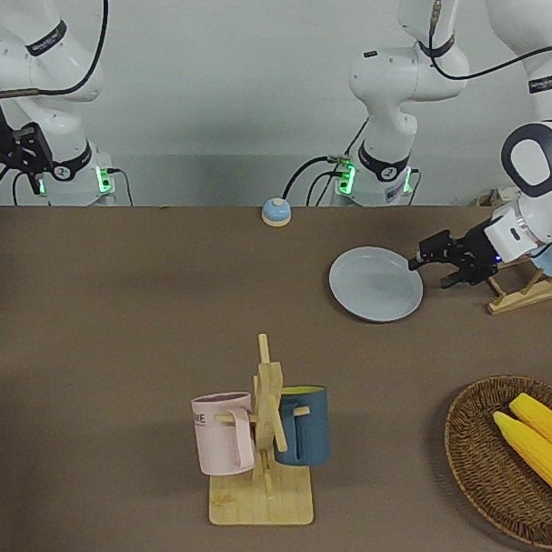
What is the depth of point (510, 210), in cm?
88.5
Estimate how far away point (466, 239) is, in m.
0.956
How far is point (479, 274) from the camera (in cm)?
102.7
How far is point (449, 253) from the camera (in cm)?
98.0
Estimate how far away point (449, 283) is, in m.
1.060
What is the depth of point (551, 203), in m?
0.839
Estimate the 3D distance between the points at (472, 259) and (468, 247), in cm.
4.5
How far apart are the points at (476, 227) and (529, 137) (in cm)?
16.9
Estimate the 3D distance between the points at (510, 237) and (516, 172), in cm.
10.0
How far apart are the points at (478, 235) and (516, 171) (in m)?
0.123
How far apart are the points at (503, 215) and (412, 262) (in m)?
0.183
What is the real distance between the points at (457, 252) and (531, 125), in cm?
22.9
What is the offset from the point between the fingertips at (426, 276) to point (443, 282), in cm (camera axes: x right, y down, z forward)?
3.9, 1.1, 1.6
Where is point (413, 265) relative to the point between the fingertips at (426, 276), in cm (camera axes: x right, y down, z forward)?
-3.6, -1.8, -3.7
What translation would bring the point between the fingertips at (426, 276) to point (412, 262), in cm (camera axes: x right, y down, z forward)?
-3.7, -2.3, -3.4
